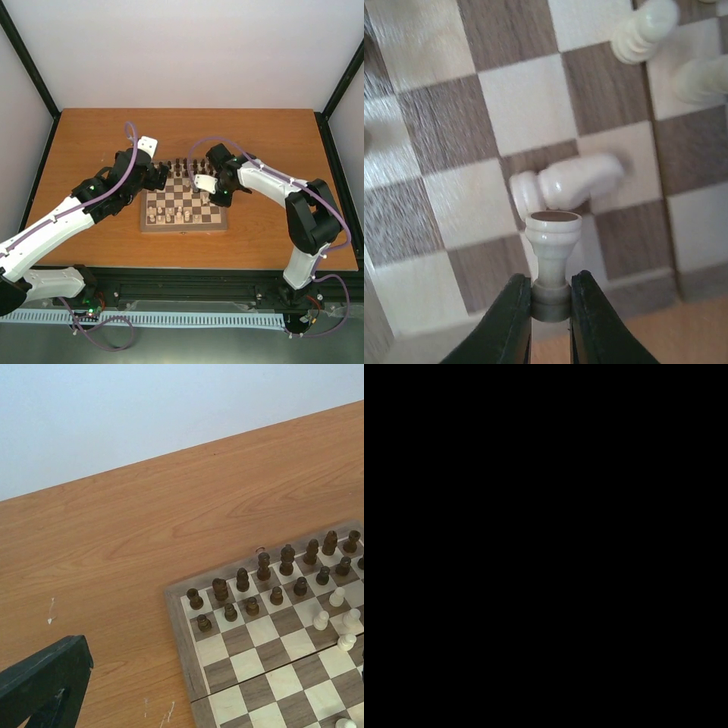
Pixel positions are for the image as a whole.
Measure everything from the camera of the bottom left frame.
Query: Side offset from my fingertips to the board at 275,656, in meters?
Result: Maybe 0.055 m to the right.
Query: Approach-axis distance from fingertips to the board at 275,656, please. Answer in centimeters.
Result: 17.2 cm ahead.
